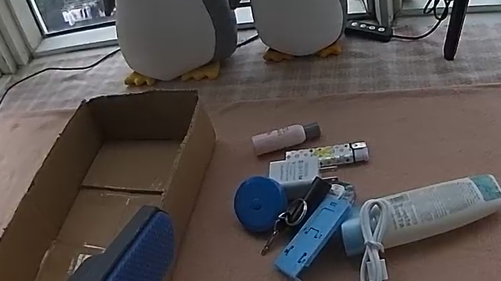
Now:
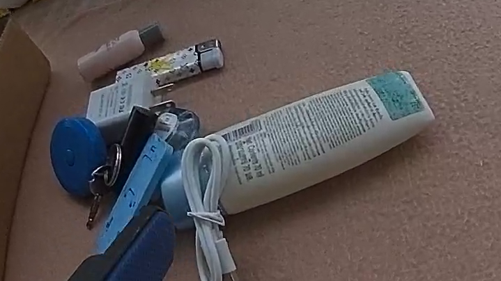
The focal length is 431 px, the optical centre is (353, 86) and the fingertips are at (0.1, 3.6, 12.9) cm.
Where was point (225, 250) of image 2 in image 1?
[384, 266]
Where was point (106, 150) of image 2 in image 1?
[288, 202]
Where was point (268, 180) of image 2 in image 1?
[412, 228]
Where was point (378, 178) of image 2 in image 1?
[471, 235]
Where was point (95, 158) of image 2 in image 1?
[280, 206]
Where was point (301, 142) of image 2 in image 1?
[433, 208]
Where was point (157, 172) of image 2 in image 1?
[340, 218]
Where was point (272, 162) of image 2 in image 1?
[416, 218]
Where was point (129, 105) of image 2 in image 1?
[308, 175]
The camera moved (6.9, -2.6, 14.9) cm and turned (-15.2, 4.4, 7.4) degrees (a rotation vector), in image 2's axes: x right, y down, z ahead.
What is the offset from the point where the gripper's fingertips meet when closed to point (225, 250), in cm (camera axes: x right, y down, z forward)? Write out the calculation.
Same point in image 1: (384, 266)
Lens distortion: too large to triangulate
Depth ~ 18.1 cm
Right of the camera ~ -5.9 cm
Down from the camera ~ 7.5 cm
Offset = (right, down, depth) - fingertips = (-5.9, 7.5, 18.1) - (0.1, 3.6, 12.9) = (-6.0, 3.9, 5.2) cm
Between the fingers? no
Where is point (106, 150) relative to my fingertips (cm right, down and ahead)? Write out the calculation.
Same point in image 1: (288, 202)
Lens distortion: too large to triangulate
Depth ~ 22.7 cm
Right of the camera ~ -14.9 cm
Down from the camera ~ 3.9 cm
Offset = (right, down, depth) - fingertips = (-14.9, 3.9, 22.7) - (0.1, 3.6, 12.9) = (-15.0, 0.3, 9.8) cm
Between the fingers? no
